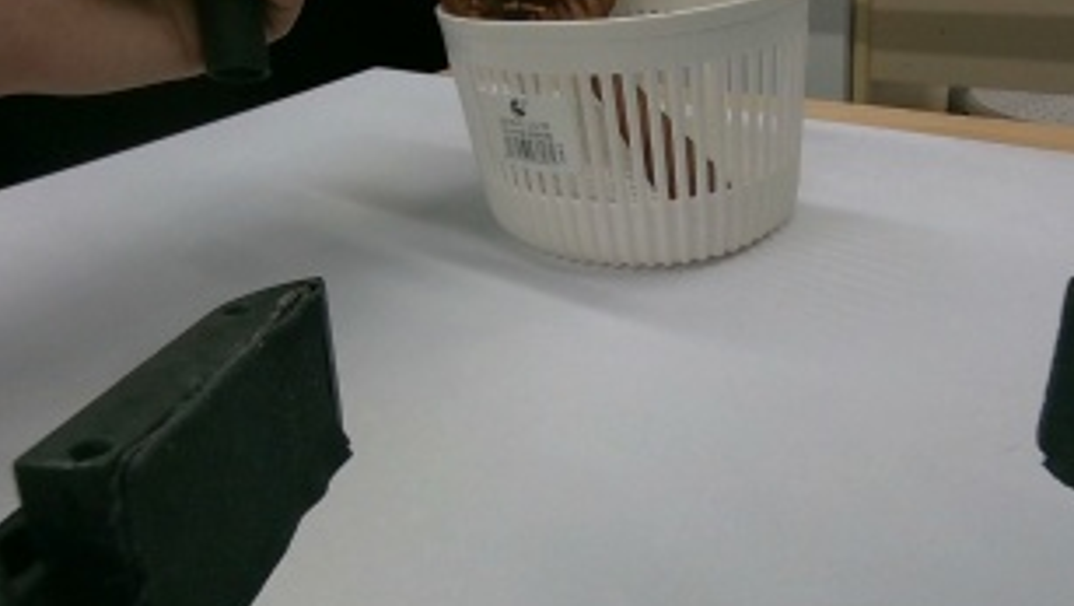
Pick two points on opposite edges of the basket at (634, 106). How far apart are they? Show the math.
Physical span ≈ 13.9 cm
Edges: (466, 107), (806, 13)
Apparent span = √((806 − 466)² + (107 − 13)²) = 353 px
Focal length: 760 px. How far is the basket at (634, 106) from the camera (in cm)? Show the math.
Depth = focal length × physical span / apparent span = 760 × 13.9 / 353 = 29.9 cm
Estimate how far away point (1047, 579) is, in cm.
16.7
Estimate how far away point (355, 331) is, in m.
0.29
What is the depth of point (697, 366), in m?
0.25
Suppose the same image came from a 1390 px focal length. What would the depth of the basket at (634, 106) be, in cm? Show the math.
Depth = focal length × physical span / apparent span = 1390 × 13.9 / 353 = 54.7 cm
